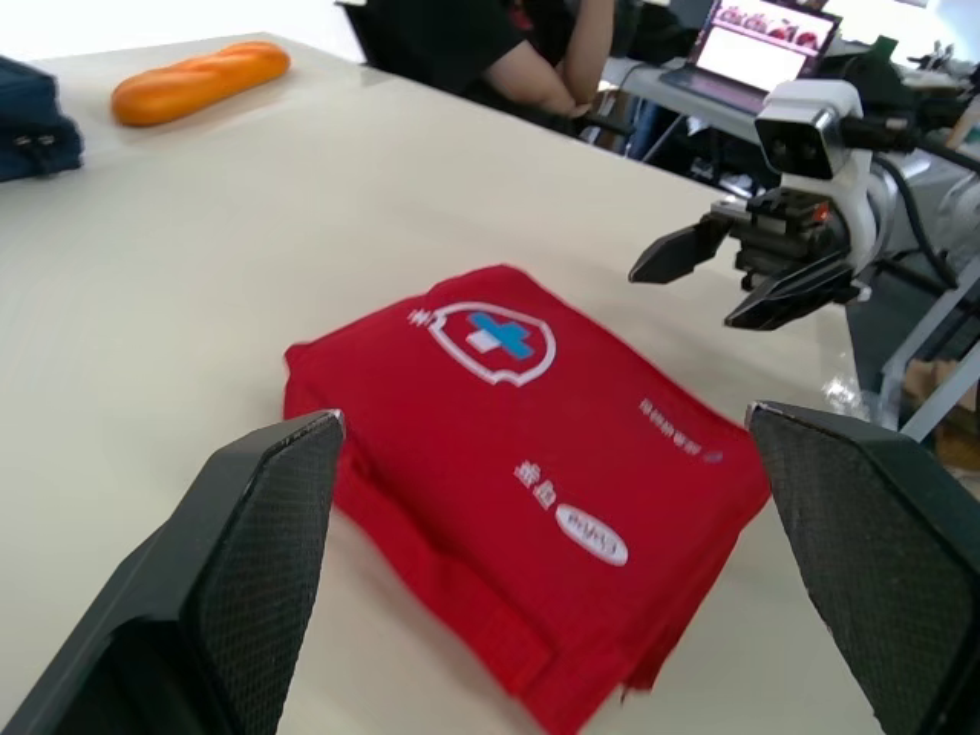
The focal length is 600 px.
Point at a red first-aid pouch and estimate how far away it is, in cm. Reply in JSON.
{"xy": [556, 498], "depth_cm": 22.4}
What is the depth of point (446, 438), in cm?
23.4
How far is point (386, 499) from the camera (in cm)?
22.4
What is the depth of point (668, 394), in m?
0.291
